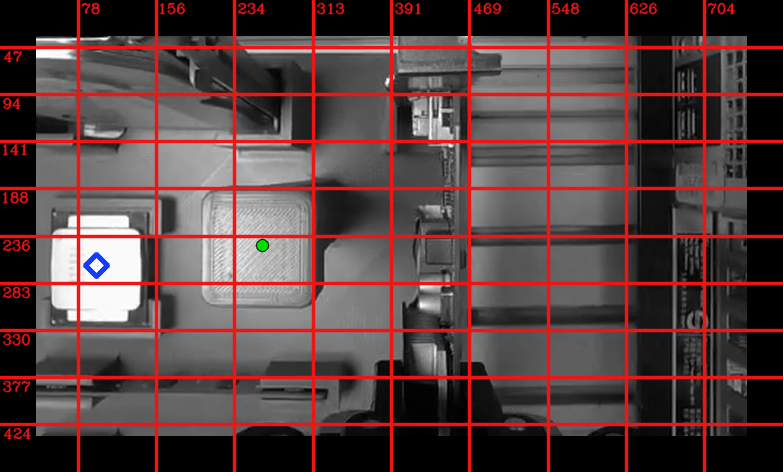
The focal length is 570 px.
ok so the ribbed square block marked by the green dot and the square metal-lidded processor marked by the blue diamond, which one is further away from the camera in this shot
It would be the square metal-lidded processor.

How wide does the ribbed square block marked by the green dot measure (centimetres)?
Probably around 2.8cm.

